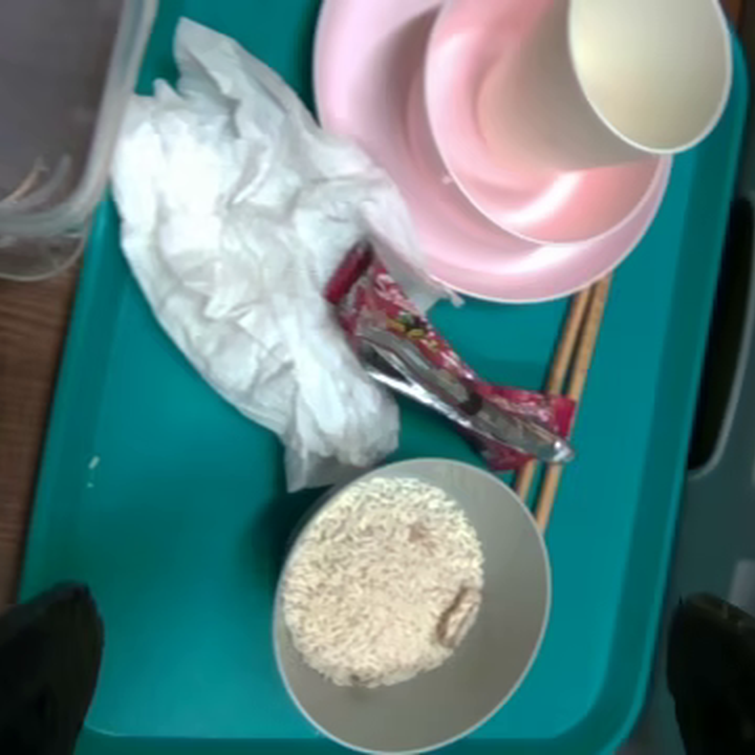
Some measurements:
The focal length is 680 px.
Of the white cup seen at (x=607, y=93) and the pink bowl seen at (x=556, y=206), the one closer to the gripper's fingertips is the white cup.
